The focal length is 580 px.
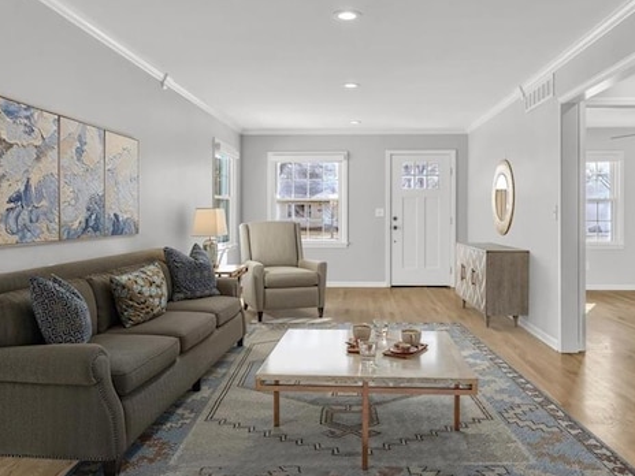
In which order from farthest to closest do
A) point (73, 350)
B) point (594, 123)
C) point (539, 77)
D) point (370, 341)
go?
point (594, 123) → point (539, 77) → point (370, 341) → point (73, 350)

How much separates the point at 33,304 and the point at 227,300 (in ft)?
6.20

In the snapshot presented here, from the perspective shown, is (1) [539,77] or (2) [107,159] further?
(1) [539,77]

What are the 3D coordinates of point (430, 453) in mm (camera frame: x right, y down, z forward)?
(529, 1007, 2693)

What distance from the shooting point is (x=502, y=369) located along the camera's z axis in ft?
13.4

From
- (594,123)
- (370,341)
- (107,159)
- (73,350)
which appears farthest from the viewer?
(594,123)

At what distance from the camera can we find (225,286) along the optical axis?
4.79m

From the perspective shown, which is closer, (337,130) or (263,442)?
(263,442)

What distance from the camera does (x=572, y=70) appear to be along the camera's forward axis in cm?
427

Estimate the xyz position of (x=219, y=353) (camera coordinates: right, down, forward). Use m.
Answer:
(-0.68, 0.81, 4.09)

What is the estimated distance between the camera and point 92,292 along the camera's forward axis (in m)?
3.38

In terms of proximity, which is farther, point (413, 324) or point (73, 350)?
point (413, 324)

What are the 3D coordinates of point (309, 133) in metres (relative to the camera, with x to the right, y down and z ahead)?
(-0.11, -1.54, 8.47)

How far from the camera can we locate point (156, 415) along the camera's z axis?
9.56 feet

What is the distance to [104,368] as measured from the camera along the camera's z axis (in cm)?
246

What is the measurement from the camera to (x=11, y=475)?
257 centimetres

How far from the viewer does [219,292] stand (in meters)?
4.77

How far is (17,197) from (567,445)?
304cm

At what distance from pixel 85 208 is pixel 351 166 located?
205 inches

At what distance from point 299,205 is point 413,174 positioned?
1768 mm

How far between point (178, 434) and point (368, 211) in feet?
19.3

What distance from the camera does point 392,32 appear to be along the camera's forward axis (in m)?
3.91

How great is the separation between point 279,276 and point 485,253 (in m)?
2.09
